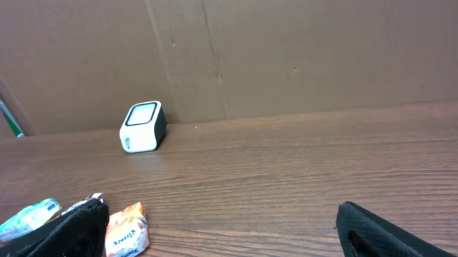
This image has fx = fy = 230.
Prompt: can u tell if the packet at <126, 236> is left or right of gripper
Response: Left.

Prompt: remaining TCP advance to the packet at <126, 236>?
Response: 138 millimetres.

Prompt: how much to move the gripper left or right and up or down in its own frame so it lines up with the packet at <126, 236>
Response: Left 130 millimetres; down 179 millimetres.

